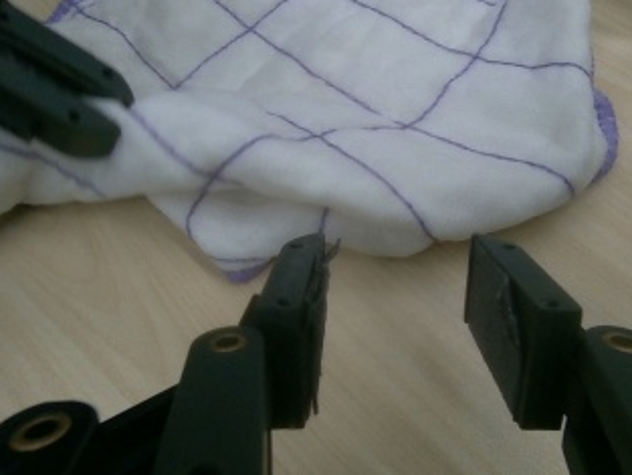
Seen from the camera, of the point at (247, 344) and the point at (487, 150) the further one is the point at (487, 150).
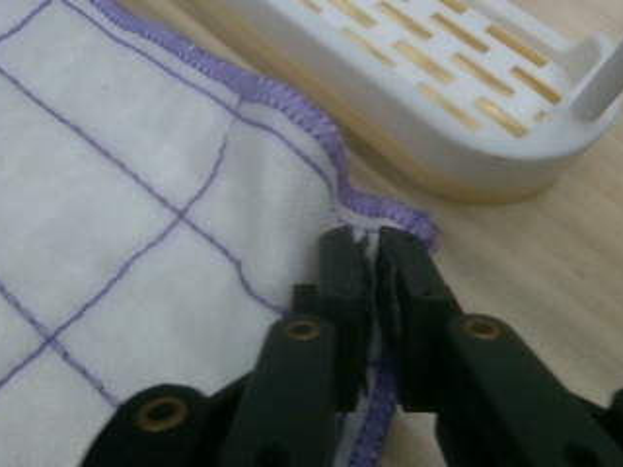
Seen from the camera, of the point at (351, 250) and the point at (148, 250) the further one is the point at (148, 250).
